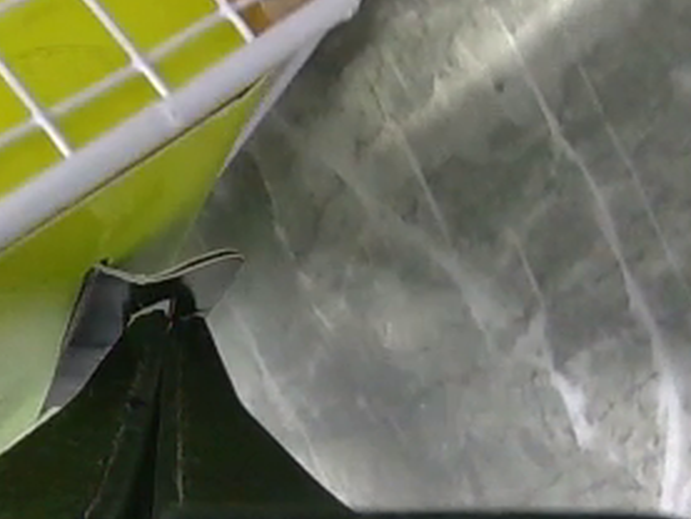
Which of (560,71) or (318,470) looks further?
(318,470)

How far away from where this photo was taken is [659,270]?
11.7 cm

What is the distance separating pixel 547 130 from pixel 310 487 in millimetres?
52

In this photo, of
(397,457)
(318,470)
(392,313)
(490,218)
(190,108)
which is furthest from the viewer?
(318,470)

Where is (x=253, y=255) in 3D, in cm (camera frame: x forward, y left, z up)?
(17.2, 1.6, 0.1)

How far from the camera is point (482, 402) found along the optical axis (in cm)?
15.3

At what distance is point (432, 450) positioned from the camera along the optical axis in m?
0.169

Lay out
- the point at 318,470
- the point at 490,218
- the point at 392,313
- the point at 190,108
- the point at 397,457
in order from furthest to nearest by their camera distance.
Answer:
the point at 318,470 > the point at 397,457 > the point at 392,313 > the point at 490,218 > the point at 190,108

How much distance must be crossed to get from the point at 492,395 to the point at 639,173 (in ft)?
0.162

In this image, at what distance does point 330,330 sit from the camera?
169 mm

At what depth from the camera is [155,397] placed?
0.108m

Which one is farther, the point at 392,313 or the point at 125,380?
the point at 392,313

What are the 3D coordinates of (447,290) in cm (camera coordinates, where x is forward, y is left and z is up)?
(14.3, -1.4, -0.4)

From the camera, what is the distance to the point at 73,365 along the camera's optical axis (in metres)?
0.147

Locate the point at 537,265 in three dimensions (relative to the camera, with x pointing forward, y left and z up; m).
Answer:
(0.129, -0.024, -0.001)

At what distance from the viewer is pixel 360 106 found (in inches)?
5.23

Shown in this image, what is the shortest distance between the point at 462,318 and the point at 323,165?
3.0cm

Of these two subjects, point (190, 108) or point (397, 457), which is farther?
point (397, 457)

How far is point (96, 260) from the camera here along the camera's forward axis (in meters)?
0.124

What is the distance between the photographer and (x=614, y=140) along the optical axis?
0.364 ft

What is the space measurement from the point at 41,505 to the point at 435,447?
10.0 cm

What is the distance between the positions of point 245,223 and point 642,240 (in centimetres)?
7.1

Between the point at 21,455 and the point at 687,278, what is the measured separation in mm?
75
